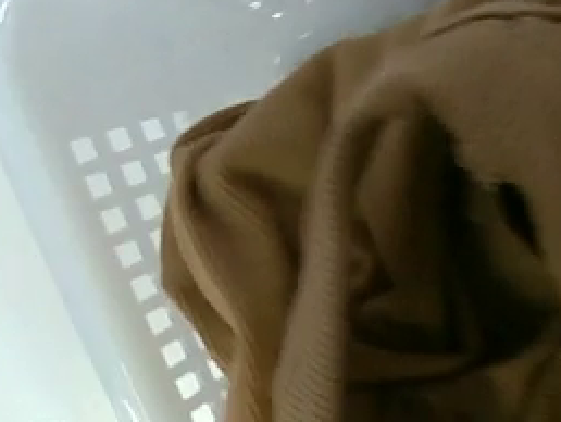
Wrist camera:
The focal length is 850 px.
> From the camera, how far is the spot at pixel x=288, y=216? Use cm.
Roughly 17.8 cm
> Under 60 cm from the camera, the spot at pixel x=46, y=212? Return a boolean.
True
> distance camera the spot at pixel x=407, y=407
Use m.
Roughly 0.163 m
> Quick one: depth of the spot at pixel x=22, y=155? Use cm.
Roughly 25.4 cm
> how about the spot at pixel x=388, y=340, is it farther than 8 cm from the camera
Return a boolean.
True
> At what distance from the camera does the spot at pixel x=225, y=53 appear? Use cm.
Roughly 30.1 cm
